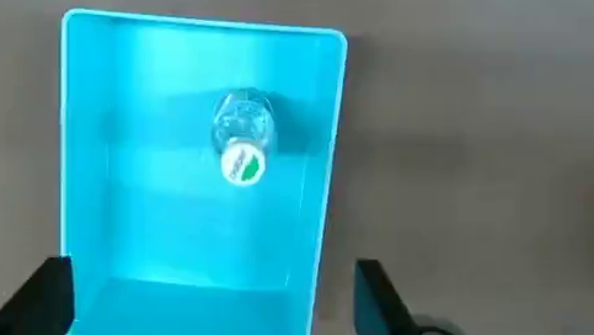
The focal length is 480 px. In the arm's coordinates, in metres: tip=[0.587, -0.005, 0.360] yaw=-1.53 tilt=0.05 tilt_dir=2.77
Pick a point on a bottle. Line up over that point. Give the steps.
Bottle: pixel (244, 123)
Where the gripper would land: (243, 118)
Offset right in the picture ~ 0.001 m
Offset up in the picture ~ -0.003 m
Picture right, in the arm's axes = (cos(yaw), sin(yaw)) = (cos(-1.53), sin(-1.53)) = (0.041, -0.999)
Picture up, in the arm's axes = (-sin(yaw), cos(yaw)) = (0.999, 0.041)
Move = offset right * picture right + offset up * picture up = 0.001 * (0.041, -0.999) + (-0.003) * (0.999, 0.041) = (-0.003, -0.001) m
New position = tip + move = (0.587, -0.005) + (-0.003, -0.001) = (0.584, -0.006) m
Distance to move = sqrt((-0.003)**2 + (-0.001)**2) = 0.003 m
Already lined up (within 0.02 m)? 0.003 < 0.02, so yes
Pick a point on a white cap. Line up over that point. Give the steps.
White cap: pixel (244, 163)
Where the gripper would land: (243, 118)
Offset right in the picture ~ 0.003 m
Offset up in the picture ~ -0.020 m
Picture right, in the arm's axes = (cos(yaw), sin(yaw)) = (cos(-1.53), sin(-1.53)) = (0.041, -0.999)
Picture up, in the arm's axes = (-sin(yaw), cos(yaw)) = (0.999, 0.041)
Move = offset right * picture right + offset up * picture up = 0.003 * (0.041, -0.999) + (-0.020) * (0.999, 0.041) = (-0.020, -0.004) m
New position = tip + move = (0.587, -0.005) + (-0.020, -0.004) = (0.567, -0.009) m
Distance to move = sqrt((-0.020)**2 + (-0.004)**2) = 0.02040 m
Already lined up (within 0.02 m)? 0.02040 >= 0.02, so no
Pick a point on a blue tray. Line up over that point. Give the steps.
Blue tray: pixel (192, 261)
Where the gripper would land: (243, 118)
Offset right in the picture ~ -0.064 m
Offset up in the picture ~ -0.193 m
Picture right, in the arm's axes = (cos(yaw), sin(yaw)) = (cos(-1.53), sin(-1.53)) = (0.041, -0.999)
Picture up, in the arm's axes = (-sin(yaw), cos(yaw)) = (0.999, 0.041)
Move = offset right * picture right + offset up * picture up = -0.064 * (0.041, -0.999) + (-0.193) * (0.999, 0.041) = (-0.195, 0.056) m
New position = tip + move = (0.587, -0.005) + (-0.195, 0.056) = (0.392, 0.051) m
Distance to move = sqrt((-0.195)**2 + 0.056**2) = 0.203 m
Already lined up (within 0.02 m)? 0.203 >= 0.02, so no
